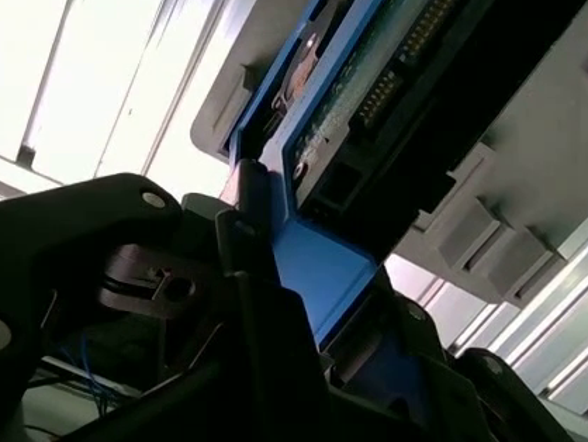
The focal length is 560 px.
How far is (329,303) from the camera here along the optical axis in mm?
131

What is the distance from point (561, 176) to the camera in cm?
30.0

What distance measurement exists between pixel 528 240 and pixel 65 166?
24.9cm

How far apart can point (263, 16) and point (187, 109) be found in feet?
0.192

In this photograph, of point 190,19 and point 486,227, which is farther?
point 486,227

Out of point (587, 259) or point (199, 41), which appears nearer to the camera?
point (199, 41)

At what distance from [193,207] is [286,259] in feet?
0.079

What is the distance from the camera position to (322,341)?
13.6 cm

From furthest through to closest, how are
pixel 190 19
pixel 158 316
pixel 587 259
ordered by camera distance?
pixel 587 259 → pixel 190 19 → pixel 158 316

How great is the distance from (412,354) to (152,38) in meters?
0.212

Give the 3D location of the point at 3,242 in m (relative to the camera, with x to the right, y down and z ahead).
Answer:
(-0.043, 0.003, 0.079)

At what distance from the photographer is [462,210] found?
0.299 meters

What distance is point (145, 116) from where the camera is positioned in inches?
11.03

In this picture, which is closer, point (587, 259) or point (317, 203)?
point (317, 203)

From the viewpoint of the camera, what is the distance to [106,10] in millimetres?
257

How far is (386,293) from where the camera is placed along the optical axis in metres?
0.129

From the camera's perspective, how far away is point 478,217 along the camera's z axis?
0.295m

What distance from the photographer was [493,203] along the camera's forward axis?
304 millimetres

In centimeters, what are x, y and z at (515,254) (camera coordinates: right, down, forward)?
(11.8, 1.8, 30.7)

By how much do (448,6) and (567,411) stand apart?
1.188 feet

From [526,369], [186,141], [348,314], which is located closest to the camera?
[348,314]

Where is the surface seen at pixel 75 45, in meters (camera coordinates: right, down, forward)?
(-0.104, -0.083, 0.263)

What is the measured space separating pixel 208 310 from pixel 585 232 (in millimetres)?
287
